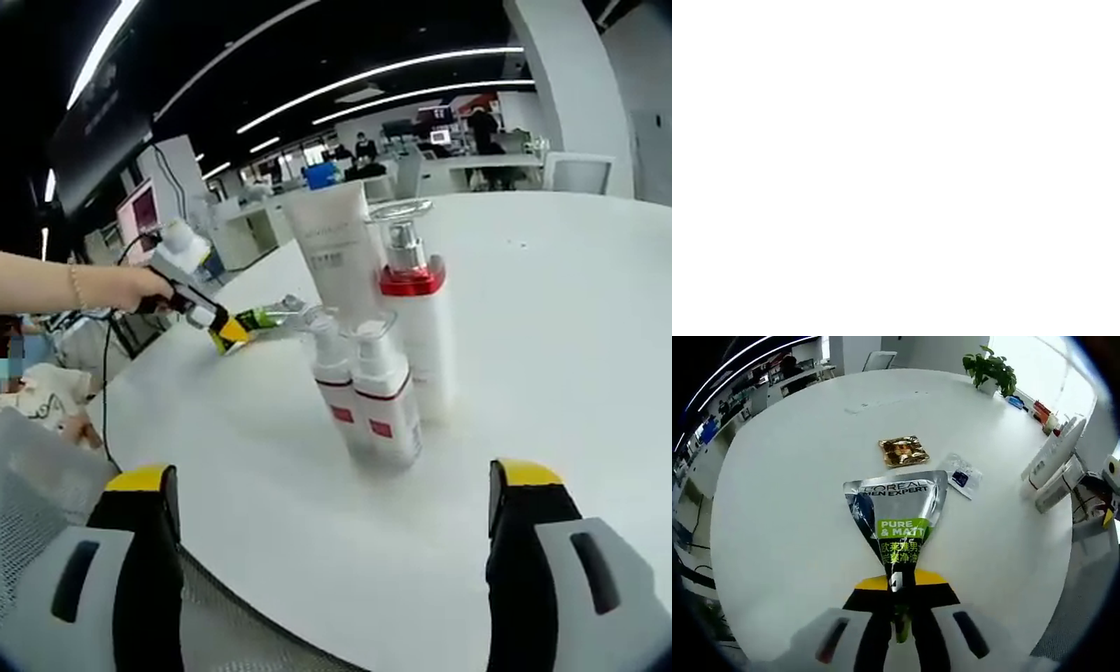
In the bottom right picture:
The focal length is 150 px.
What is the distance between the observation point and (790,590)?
0.105 meters

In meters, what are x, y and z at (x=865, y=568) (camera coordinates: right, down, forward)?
(-0.032, 0.063, 0.129)

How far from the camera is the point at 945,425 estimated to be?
26.9 centimetres

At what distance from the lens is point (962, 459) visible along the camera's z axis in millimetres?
217

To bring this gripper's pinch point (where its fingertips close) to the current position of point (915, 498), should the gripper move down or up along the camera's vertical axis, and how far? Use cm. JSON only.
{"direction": "up", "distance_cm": 5.5}

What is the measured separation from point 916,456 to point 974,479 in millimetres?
95

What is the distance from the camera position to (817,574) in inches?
4.72

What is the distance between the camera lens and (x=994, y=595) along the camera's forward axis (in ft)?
0.383

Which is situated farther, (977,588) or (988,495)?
(988,495)

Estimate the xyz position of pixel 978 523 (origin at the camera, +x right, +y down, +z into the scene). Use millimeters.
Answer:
(97, 24, 162)

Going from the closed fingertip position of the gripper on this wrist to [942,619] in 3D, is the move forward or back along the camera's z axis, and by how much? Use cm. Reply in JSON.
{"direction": "back", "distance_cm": 7.4}

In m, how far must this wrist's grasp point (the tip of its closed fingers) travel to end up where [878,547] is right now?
0.026

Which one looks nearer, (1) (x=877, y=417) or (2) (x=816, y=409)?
(1) (x=877, y=417)

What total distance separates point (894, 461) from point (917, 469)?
3.3 centimetres

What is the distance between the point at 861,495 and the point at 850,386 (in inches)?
21.09

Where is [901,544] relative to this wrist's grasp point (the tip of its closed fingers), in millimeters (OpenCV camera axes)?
(4, -20, -17)

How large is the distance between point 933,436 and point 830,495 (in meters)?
0.198

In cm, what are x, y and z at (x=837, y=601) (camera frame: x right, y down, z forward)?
(-5.9, 9.3, 11.0)

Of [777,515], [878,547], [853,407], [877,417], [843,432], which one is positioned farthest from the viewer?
[853,407]

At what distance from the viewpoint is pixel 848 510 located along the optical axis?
15.9 cm

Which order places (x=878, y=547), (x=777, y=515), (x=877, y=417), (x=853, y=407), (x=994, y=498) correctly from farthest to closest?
(x=853, y=407), (x=877, y=417), (x=994, y=498), (x=777, y=515), (x=878, y=547)

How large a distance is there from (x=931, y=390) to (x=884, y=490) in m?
0.513

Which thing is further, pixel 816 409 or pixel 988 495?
pixel 816 409

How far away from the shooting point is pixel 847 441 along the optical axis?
0.725 ft

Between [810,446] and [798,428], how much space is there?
0.110m

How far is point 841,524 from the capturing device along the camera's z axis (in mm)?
150

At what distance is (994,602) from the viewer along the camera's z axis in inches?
4.41
